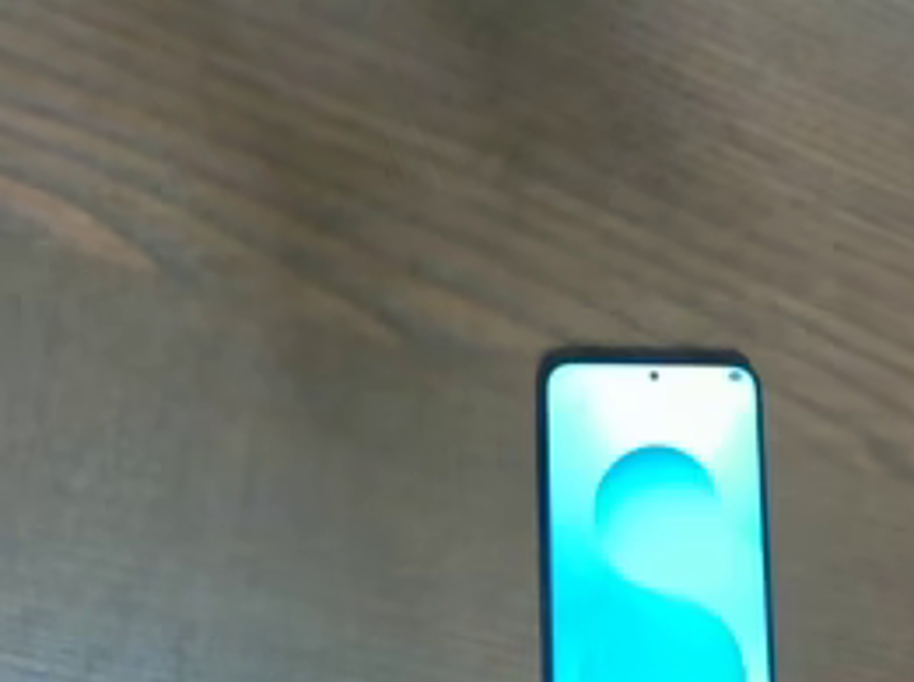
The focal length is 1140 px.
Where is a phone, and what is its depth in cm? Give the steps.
Location: (653, 410)
Edge pixels: (546, 614), (770, 608)
Span in pixels = sqrt((770 - 546)^2 + (614 - 608)^2) = 224 px
True span ≈ 7.4 cm
Depth = focal length * true span / span in pixels = 1140 * 7.4 / 224 = 37.7 cm
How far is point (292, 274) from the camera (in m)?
0.344
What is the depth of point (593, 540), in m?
0.355
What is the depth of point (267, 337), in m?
0.339
